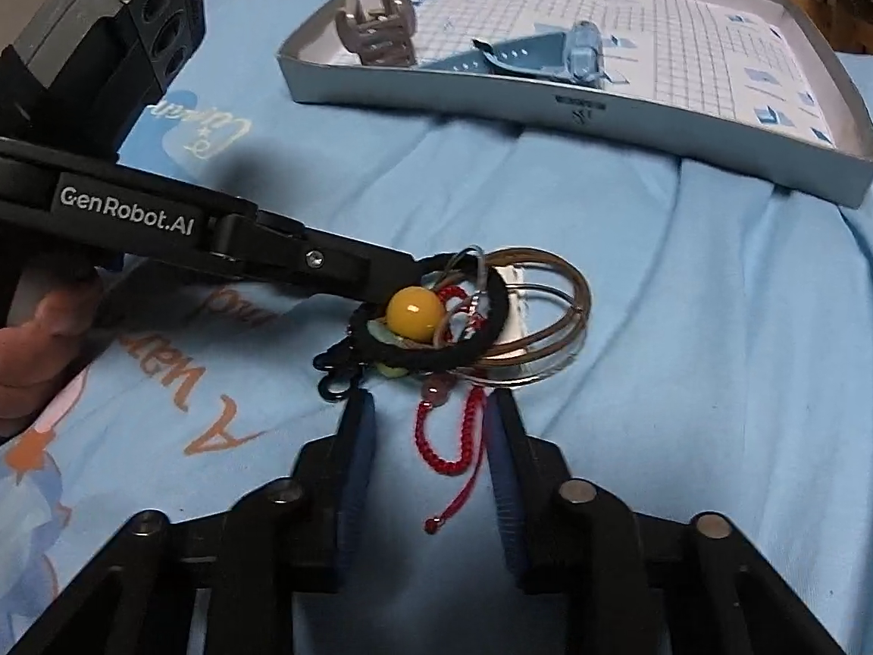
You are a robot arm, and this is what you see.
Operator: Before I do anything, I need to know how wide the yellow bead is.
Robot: In reality, the yellow bead is 1.7 cm wide.
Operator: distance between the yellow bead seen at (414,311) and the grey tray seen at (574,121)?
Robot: Measured in 3D, the distance from the yellow bead to the grey tray is 13.5 cm.
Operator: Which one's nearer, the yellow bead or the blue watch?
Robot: Of the yellow bead and the blue watch, nearest the camera position is the yellow bead.
